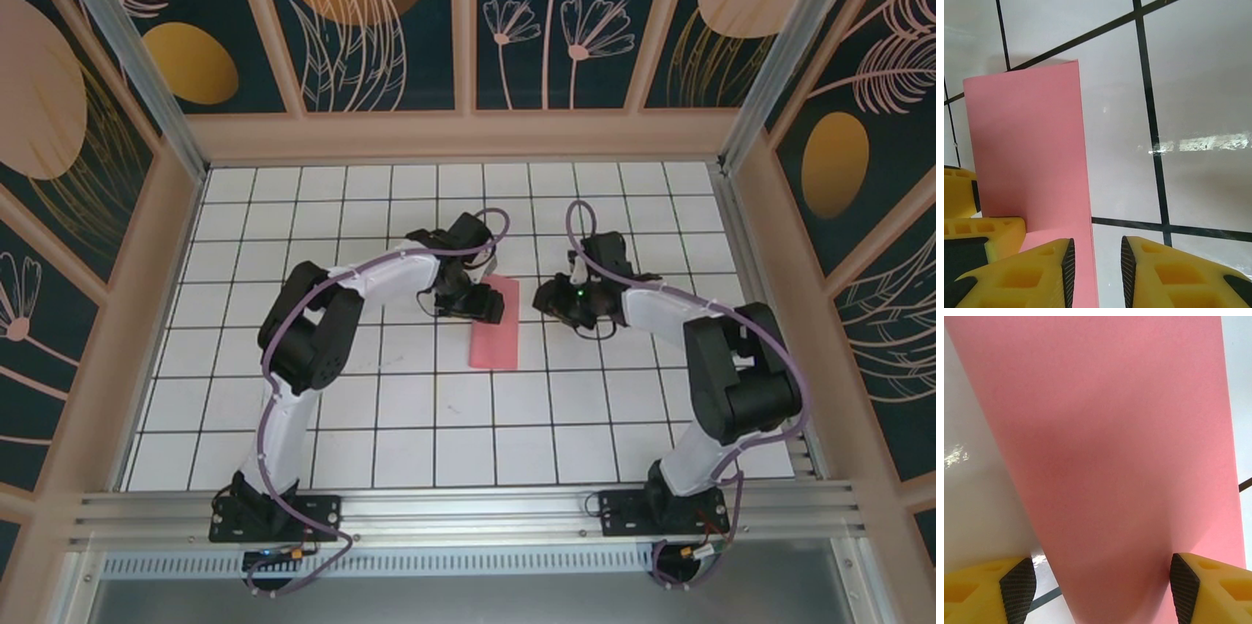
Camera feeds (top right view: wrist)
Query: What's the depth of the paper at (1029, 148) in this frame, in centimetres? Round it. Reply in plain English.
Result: Relative to the camera, the paper at (1029, 148) sits at a depth of 17cm.
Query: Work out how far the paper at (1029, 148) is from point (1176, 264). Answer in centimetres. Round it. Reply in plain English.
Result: Straight-line distance, the paper at (1029, 148) to point (1176, 264): 12cm.
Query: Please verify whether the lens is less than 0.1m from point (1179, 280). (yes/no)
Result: yes
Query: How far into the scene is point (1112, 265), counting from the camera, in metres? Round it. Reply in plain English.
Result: From the viewpoint of this photo, point (1112, 265) is 0.14m away.
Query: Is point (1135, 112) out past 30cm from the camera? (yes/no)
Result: no
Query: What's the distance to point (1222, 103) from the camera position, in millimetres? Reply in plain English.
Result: The depth of point (1222, 103) is 100mm.
